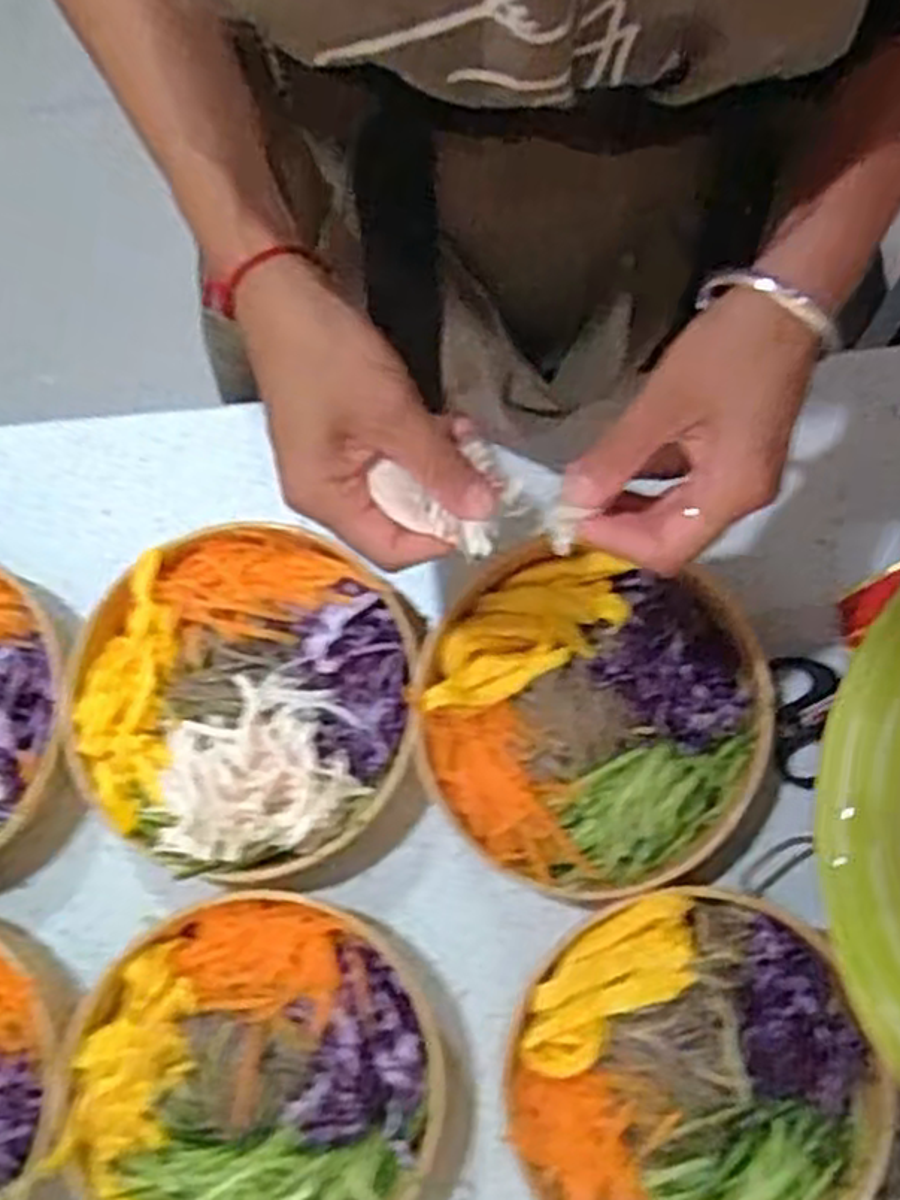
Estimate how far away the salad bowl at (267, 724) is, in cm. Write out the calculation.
Endpoints: (244, 522), (244, 884)
Actual span ≈ 18.6 cm
Span in pixels = 884 - 522 = 362 px
Focal length ≈ 1040 px
Depth = focal length × actual span / span in pixels = 1040 × 18.6 / 362 = 53.4 cm
